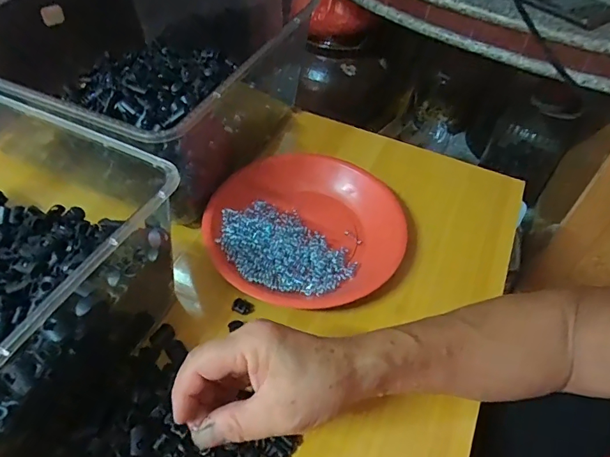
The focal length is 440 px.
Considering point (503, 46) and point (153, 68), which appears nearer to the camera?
point (153, 68)

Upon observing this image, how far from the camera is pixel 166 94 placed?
18.14 inches

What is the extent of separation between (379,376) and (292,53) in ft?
2.98

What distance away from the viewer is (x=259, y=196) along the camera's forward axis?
1.596 feet

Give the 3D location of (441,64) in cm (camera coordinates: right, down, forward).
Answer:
(34.8, -42.1, 113.1)

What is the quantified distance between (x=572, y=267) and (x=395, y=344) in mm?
655

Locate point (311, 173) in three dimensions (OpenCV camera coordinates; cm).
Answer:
(0.7, -6.1, 49.7)

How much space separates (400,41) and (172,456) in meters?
0.99

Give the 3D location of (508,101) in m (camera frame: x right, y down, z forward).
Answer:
(0.535, -0.336, 1.165)

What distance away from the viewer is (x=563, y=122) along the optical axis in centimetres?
93.5

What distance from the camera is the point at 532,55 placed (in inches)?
25.09

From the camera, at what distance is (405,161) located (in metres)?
0.57

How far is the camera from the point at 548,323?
0.33m

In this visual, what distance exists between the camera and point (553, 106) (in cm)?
92.9

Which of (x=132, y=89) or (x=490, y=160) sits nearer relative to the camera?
(x=132, y=89)

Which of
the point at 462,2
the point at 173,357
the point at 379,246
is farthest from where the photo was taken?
the point at 462,2

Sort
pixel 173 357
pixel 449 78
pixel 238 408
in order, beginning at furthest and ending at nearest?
pixel 449 78 → pixel 173 357 → pixel 238 408

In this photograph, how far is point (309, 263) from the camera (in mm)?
419

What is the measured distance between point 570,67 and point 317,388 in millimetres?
600

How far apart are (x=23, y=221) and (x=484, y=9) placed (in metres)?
0.65

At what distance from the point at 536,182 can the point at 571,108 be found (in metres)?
0.34

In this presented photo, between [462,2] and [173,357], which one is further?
[462,2]

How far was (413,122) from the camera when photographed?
4.249 feet
